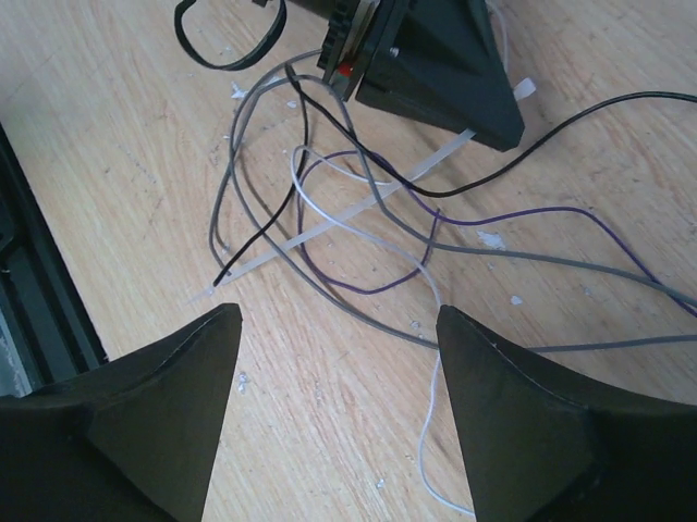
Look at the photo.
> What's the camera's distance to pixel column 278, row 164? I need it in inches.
It's about 11.1 in away.
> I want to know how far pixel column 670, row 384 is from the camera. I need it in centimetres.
I'd say 20.1 cm.
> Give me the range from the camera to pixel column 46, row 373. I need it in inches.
About 12.0 in.
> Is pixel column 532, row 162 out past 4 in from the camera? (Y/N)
Y
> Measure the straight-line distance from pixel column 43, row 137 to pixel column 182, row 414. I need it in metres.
roughly 0.361 m
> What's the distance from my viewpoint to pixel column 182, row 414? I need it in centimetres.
Around 10.0 cm.
